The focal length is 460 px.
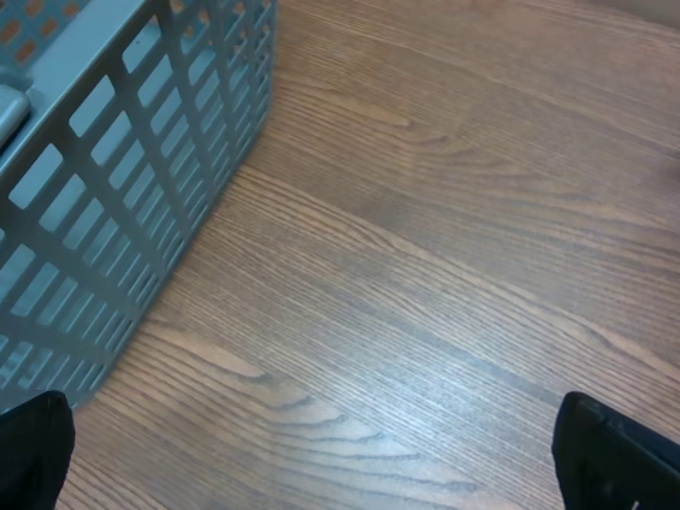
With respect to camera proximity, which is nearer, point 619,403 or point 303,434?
point 303,434

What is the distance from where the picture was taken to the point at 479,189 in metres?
0.45

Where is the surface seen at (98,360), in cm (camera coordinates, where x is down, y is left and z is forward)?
(7.5, 17.2, 31.3)

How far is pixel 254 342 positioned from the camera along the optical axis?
0.38 metres

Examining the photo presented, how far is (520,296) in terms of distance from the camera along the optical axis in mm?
411

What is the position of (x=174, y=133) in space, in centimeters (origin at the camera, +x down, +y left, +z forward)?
(-9.6, 13.1, 35.5)

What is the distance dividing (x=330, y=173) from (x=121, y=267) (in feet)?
0.74

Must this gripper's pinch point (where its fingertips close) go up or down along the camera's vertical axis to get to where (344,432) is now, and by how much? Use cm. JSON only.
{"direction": "down", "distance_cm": 10.5}

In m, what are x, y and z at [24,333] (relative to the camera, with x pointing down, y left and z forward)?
(0.038, 0.151, 0.208)

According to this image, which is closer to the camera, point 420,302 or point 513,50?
point 420,302

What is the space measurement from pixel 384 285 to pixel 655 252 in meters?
0.25

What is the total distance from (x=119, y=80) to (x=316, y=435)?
284mm

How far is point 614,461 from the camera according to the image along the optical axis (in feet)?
0.25

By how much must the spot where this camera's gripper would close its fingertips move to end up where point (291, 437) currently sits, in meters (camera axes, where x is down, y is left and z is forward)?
(0.108, 0.030, 0.260)

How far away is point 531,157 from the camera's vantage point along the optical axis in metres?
0.46

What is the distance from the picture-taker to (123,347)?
0.35 metres

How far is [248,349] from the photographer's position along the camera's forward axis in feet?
1.23

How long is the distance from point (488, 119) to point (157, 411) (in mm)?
411

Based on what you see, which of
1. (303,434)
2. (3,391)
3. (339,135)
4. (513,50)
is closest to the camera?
(3,391)

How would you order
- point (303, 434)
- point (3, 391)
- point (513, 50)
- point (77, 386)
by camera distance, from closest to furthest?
point (3, 391) < point (77, 386) < point (303, 434) < point (513, 50)

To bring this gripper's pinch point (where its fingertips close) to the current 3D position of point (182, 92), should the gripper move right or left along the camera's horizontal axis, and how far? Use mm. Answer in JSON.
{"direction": "left", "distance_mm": 76}

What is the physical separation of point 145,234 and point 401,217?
0.23 meters

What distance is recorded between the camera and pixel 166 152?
0.34 meters

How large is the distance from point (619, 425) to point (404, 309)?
322 mm

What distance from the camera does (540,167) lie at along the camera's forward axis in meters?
0.46

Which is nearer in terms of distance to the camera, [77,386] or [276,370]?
[77,386]

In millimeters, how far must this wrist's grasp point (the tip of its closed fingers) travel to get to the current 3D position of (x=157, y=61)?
180
